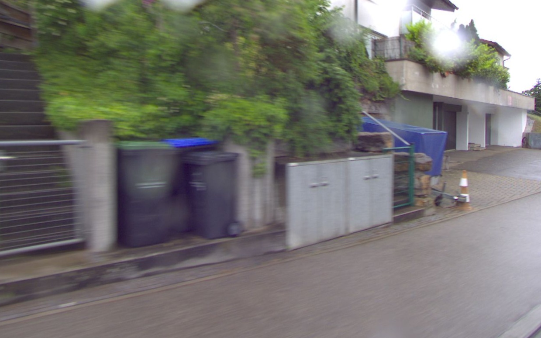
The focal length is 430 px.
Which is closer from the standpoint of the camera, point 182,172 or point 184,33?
point 182,172

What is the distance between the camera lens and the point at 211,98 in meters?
5.29

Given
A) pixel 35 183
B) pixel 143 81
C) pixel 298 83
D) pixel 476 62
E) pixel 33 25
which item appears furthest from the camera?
pixel 476 62

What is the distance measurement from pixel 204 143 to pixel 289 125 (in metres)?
1.55

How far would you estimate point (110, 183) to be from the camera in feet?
13.6

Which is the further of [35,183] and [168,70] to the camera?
[168,70]

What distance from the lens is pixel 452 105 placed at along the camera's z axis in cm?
2270

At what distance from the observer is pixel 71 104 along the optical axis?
5.04m

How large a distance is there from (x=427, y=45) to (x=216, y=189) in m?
10.8

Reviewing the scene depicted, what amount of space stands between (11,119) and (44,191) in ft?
6.41

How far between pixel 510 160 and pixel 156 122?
17.8 metres

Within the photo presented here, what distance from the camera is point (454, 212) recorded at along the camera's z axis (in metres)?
8.02

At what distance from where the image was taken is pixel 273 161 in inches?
214

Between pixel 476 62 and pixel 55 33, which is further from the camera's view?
pixel 476 62

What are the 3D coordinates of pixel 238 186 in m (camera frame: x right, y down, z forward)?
(-0.38, 0.19, 5.11)

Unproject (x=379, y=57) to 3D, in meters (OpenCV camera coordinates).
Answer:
(3.25, -3.19, 12.74)

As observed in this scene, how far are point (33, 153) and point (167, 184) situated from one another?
1.84 meters

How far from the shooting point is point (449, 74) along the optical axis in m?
15.3

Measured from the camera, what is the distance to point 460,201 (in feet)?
28.6

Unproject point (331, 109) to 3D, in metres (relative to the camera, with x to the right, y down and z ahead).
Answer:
(0.97, -0.90, 6.77)

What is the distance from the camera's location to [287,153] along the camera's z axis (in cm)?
602

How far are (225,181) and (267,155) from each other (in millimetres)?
796

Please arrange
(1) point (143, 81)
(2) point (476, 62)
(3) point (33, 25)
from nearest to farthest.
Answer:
(1) point (143, 81) → (3) point (33, 25) → (2) point (476, 62)
